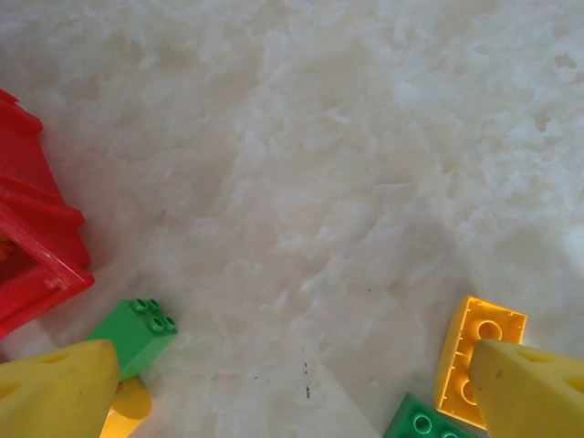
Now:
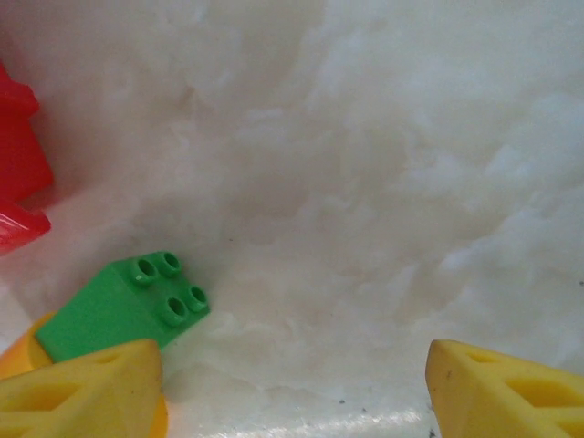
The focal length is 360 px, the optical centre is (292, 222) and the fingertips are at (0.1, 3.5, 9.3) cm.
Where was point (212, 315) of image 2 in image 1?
[178, 335]
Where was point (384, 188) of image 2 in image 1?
[267, 252]
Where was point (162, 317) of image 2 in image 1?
[151, 326]
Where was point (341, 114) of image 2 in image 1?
[243, 216]
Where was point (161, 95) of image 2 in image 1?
[148, 214]
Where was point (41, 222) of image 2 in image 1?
[90, 278]
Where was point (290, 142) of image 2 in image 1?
[218, 233]
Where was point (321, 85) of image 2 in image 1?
[233, 203]
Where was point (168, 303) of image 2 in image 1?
[153, 319]
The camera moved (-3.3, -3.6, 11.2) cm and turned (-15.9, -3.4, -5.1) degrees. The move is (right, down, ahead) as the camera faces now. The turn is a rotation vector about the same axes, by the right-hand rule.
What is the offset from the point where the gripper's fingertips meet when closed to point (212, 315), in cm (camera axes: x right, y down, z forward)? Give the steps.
Match in image 1: (178, 335)
Lens distortion: small
With the camera's turn undone = (178, 335) rotated by (15.9, 3.4, 5.1) degrees = (201, 222)
Shift in y = 222 − 315 = -93 px
Pixels from centre = 222 − 222 = 0 px
Depth = (focal length × move down − pixels from centre × move ahead) ÷ shift = (360 × (-3.6) − 0 × 11.2) ÷ (-93) = (-1296 − 0) ÷ (-93) = -1296 ÷ (-93) = 13.9 cm
Right of the camera = (x − centre x) × depth ÷ focal length = (212 − 292) × 13.9 ÷ 360 = -3.1 cm
Down from the camera = (y − centre y) × depth ÷ focal length = (315 − 222) × 13.9 ÷ 360 = 3.6 cm
Offset = (right, down, depth) − fingertips = (-3.1, 3.6, 13.9) − (0.1, 3.5, 9.3) = (-3.2, 0.1, 4.6) cm
Would closing now pinch that exact spot? no
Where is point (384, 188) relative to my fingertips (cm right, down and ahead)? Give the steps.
Match in image 1: (267, 252)
Lens distortion: small
With the camera's turn undone = (267, 252) rotated by (15.9, 3.4, 5.1) degrees = (290, 150)
Shift in x = 290 − 384 = -94 px
Pixels from centre = 290 − 292 = -2 px
Depth = (focal length × move right − pixels from centre × move ahead) ÷ shift = (360 × (-3.3) − (-2) × 11.2) ÷ (-94) = (-1188 − (-22.4)) ÷ (-94) = -1165.6 ÷ (-94) = 12.4 cm
Right of the camera = (x − centre x) × depth ÷ focal length = (384 − 292) × 12.4 ÷ 360 = 3.2 cm
Down from the camera = (y − centre y) × depth ÷ focal length = (188 − 222) × 12.4 ÷ 360 = -1.2 cm
Offset = (right, down, depth) − fingertips = (3.2, -1.2, 12.4) − (0.1, 3.5, 9.3) = (3.1, -4.7, 3.1) cm
Would closing now pinch that exact spot? no
